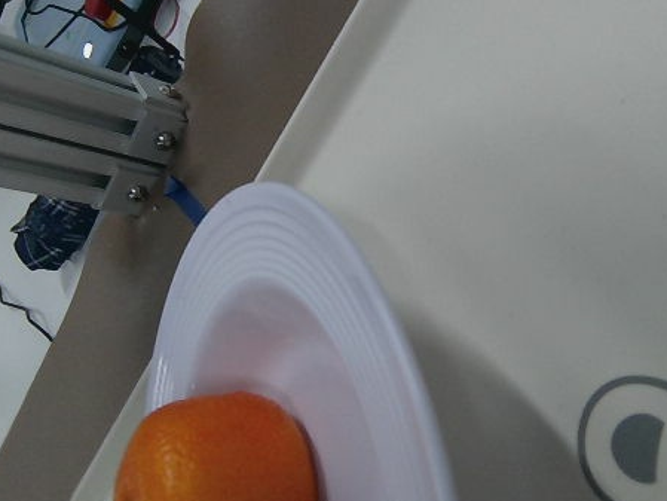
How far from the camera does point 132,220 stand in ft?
1.25

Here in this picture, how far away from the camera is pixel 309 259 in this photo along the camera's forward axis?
18.0 centimetres

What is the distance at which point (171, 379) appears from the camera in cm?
27.1

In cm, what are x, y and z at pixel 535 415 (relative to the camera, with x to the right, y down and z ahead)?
(5.7, 4.7, 19.2)

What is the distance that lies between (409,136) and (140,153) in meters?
0.16

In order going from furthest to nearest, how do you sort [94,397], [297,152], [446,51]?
[94,397], [297,152], [446,51]

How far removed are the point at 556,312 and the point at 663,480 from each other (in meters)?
0.05

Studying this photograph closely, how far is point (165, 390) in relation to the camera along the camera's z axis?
276mm

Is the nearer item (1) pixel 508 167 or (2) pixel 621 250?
(2) pixel 621 250

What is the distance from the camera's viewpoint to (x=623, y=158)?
0.18m

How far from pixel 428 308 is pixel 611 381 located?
0.214 feet

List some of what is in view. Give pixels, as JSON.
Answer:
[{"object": "plate", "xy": [336, 351]}]

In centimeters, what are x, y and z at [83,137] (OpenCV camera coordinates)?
(-11.5, -5.2, 32.5)

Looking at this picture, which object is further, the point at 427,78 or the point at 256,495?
the point at 427,78

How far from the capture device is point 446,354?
217 millimetres

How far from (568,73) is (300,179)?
0.12m

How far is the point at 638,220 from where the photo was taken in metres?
0.18

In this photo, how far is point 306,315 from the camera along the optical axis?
201mm
